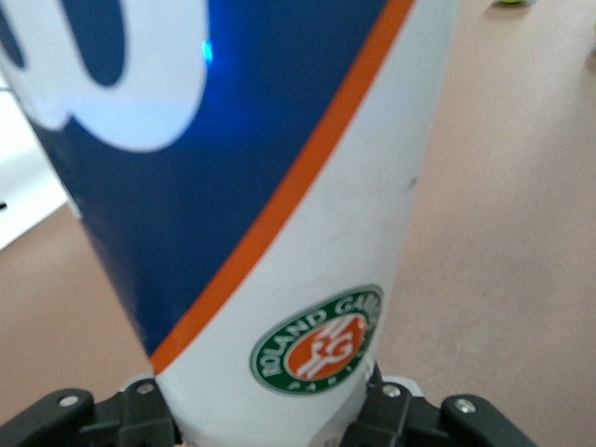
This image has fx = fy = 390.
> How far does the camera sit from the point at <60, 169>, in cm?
6.1
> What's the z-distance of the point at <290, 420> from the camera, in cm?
9.1
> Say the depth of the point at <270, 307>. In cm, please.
6.8
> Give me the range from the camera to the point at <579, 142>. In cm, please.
34.4
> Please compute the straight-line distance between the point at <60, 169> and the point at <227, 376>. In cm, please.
5.0
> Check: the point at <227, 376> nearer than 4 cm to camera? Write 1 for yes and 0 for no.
0
